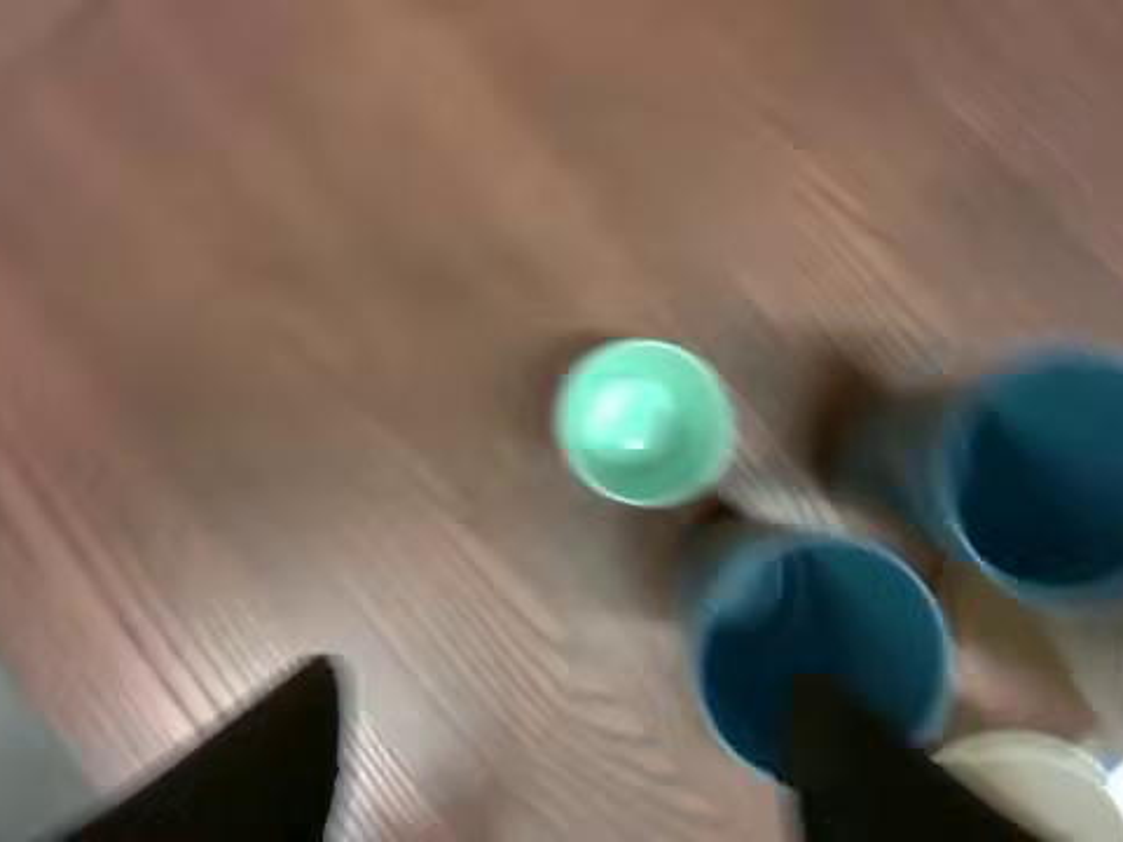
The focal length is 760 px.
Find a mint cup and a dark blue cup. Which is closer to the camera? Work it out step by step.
Mint cup: at (639, 422), depth: about 39.3 cm
Dark blue cup: at (827, 656), depth: about 33.1 cm
Compare the depths: 33.1 < 39.3
Closer: dark blue cup
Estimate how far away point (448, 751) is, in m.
0.430
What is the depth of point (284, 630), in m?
0.430
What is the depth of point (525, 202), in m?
0.434
